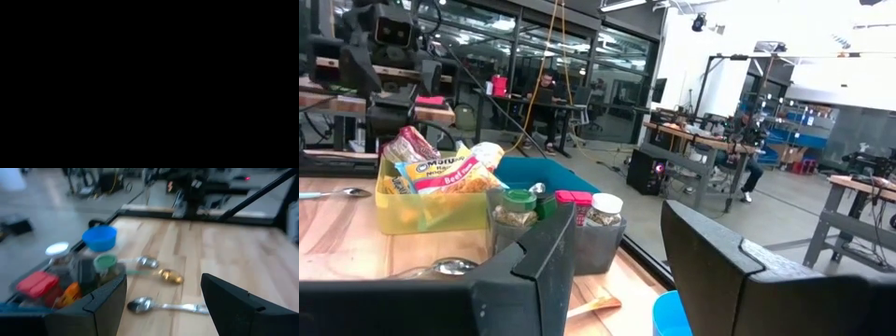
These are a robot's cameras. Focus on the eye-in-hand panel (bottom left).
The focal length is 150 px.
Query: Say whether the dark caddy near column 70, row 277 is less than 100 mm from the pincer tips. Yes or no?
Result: No
